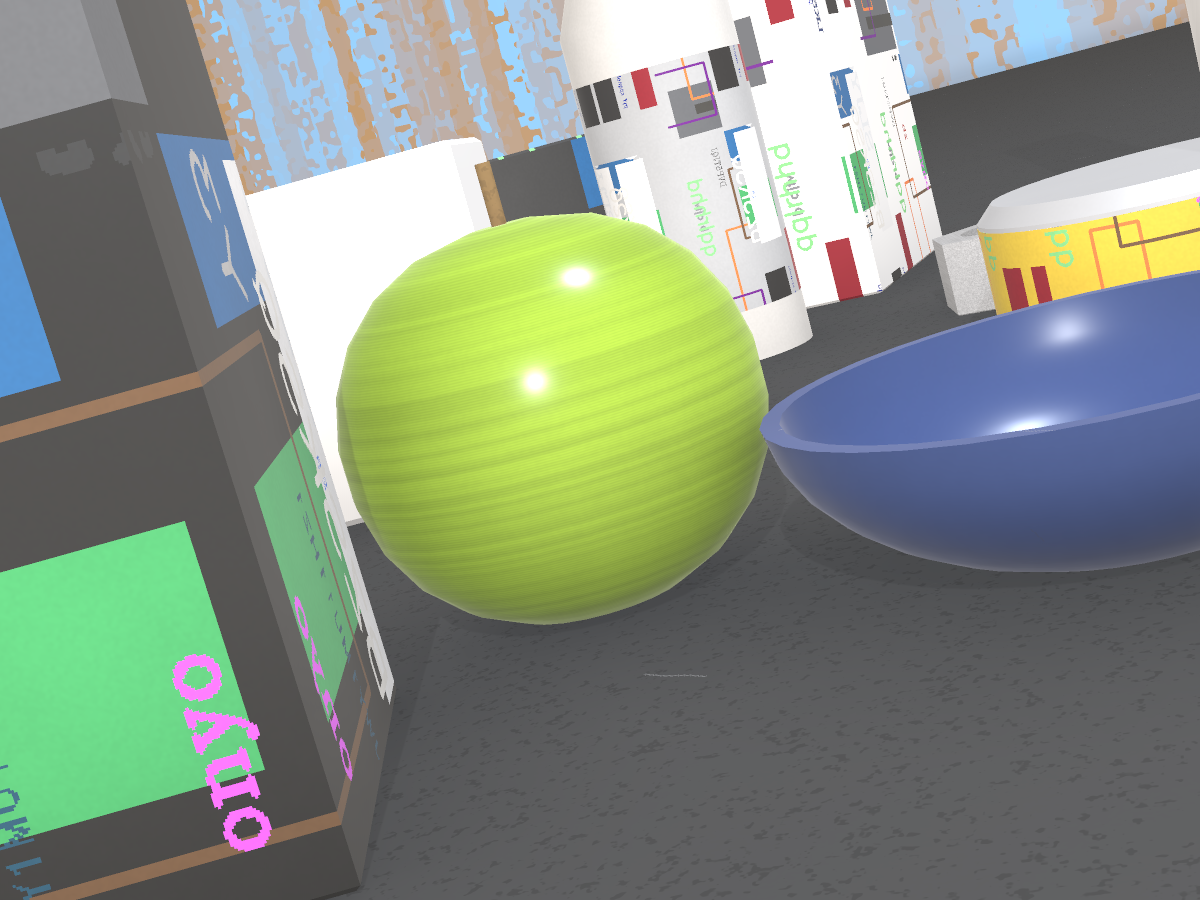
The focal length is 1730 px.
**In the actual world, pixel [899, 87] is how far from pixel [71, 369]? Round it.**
Approx. 51 centimetres.

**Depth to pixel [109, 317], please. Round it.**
Approx. 18 centimetres.

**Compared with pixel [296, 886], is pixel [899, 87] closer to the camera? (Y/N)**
N.

